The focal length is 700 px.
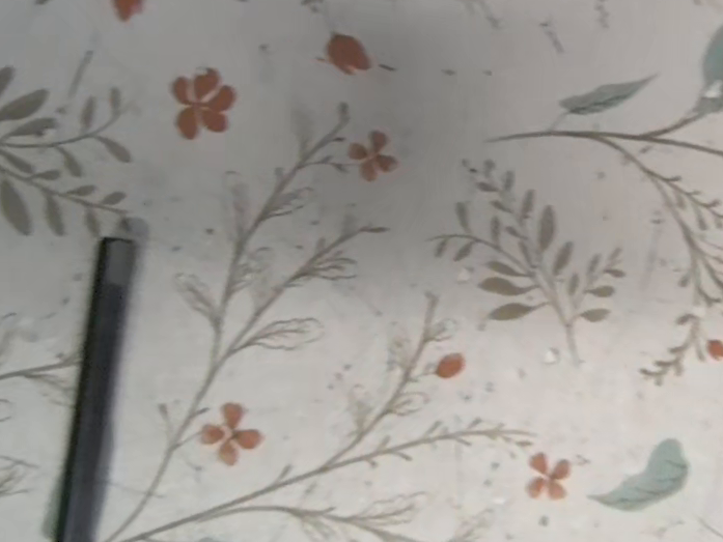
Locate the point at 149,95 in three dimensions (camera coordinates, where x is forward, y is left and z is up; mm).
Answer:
(187, 53, 43)

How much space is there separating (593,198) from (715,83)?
0.048 metres

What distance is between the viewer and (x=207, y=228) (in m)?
0.187

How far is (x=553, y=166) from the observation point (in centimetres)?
18.6

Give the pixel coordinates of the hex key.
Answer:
(91, 408)

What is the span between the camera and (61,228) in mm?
187

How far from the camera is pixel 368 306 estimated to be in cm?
18.6

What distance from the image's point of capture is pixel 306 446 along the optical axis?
187 millimetres

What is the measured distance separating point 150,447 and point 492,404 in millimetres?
87

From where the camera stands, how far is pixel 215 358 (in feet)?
0.613

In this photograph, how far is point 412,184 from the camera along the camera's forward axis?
0.186 meters

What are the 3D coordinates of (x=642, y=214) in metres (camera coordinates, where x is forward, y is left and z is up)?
(0.185, -0.079, 0.015)

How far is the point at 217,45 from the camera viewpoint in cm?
18.6

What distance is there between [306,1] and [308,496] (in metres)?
0.121

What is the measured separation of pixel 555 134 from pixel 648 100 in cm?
2.9
